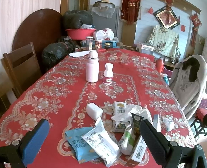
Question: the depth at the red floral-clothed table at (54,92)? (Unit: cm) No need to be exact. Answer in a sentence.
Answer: Measured from the camera, the red floral-clothed table at (54,92) is 47 centimetres away.

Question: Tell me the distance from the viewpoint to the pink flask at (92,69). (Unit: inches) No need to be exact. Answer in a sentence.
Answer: The pink flask at (92,69) lies at roughly 21 inches from the camera.

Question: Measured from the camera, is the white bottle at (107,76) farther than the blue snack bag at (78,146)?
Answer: Yes

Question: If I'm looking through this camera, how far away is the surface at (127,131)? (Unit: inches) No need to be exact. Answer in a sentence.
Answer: The surface at (127,131) has a depth from the camera of 11 inches.

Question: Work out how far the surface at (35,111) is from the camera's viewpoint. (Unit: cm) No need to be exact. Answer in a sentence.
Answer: The surface at (35,111) is at a depth of 35 centimetres.

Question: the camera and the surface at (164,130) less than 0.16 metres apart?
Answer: No

